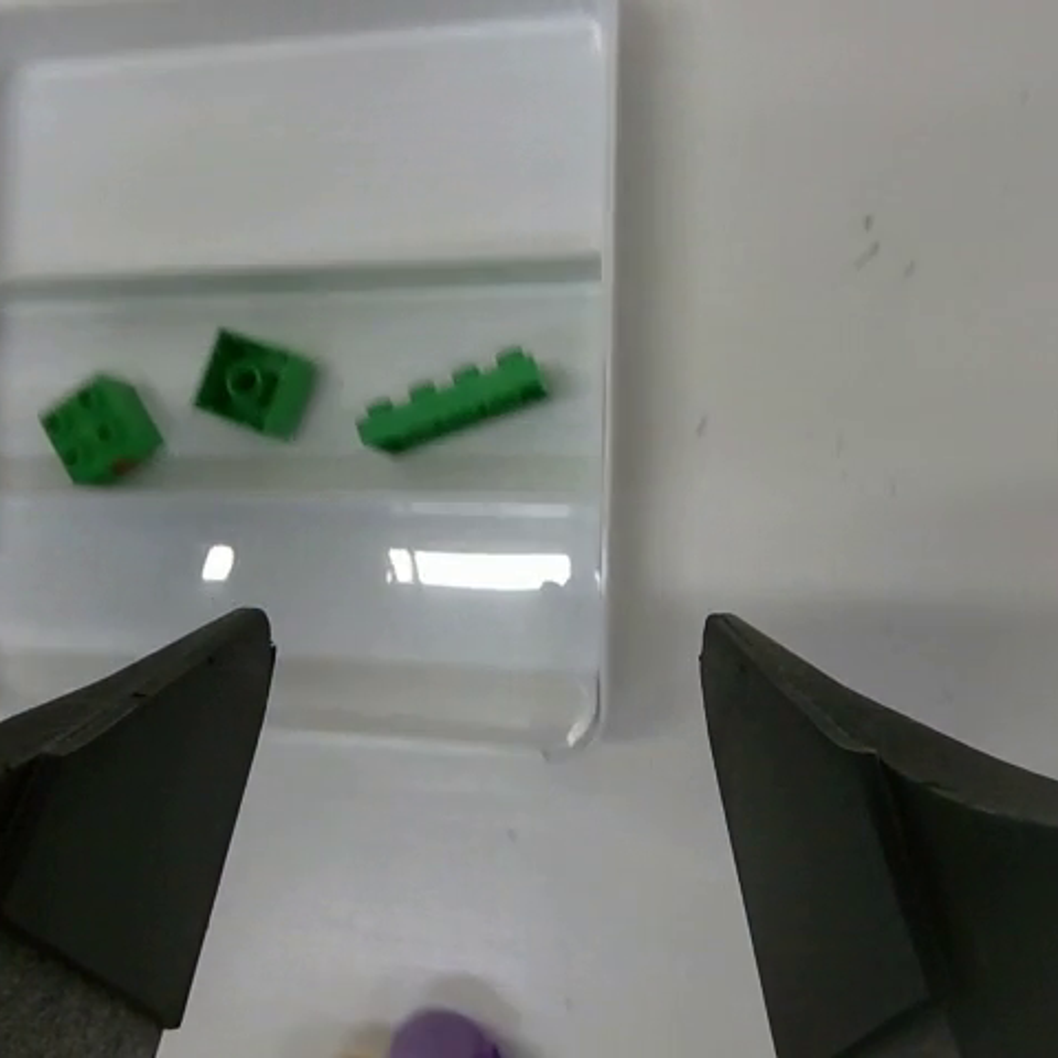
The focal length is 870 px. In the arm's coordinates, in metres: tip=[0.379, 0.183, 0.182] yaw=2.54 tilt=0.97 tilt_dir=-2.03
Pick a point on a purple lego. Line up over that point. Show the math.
Purple lego: at (430, 1026)
Where the gripper would land: (597, 614)
Gap right in the picture ≈ -0.059 m
Gap up in the picture ≈ -0.144 m
Picture right, in the arm's axes = (cos(yaw), sin(yaw)) = (cos(2.54), sin(2.54)) = (-0.824, 0.566)
Picture up, in the arm's axes = (-sin(yaw), cos(yaw)) = (-0.566, -0.824)
Move = gap right × picture right + gap up × picture up = -0.059 × (-0.824, 0.566) + (-0.144) × (-0.566, -0.824) = (0.130, 0.085) m
Goal = tip + move = (0.379, 0.183) + (0.130, 0.085) = (0.509, 0.268) m
Length of the move = √(0.130² + 0.085²) = 0.155 m
Lined up already (within 0.02 m)? 0.155 ≥ 0.02, so no
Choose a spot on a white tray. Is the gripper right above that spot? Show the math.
White tray: at (42, 199)
Where the gripper would land: (597, 614)
Gap right in the picture ≈ -0.224 m
Gap up in the picture ≈ 0.169 m
Picture right, in the arm's axes = (cos(yaw), sin(yaw)) = (cos(2.54), sin(2.54)) = (-0.824, 0.566)
Picture up, in the arm's axes = (-sin(yaw), cos(yaw)) = (-0.566, -0.824)
Move = gap right × picture right + gap up × picture up = -0.224 × (-0.824, 0.566) + 0.169 × (-0.566, -0.824) = (0.089, -0.266) m
Goal = tip + move = (0.379, 0.183) + (0.089, -0.266) = (0.468, -0.083) m
Length of the move = √(0.089² + (-0.266)²) = 0.280 m
Lined up (within 0.02 m)? 0.280 ≥ 0.02, so no
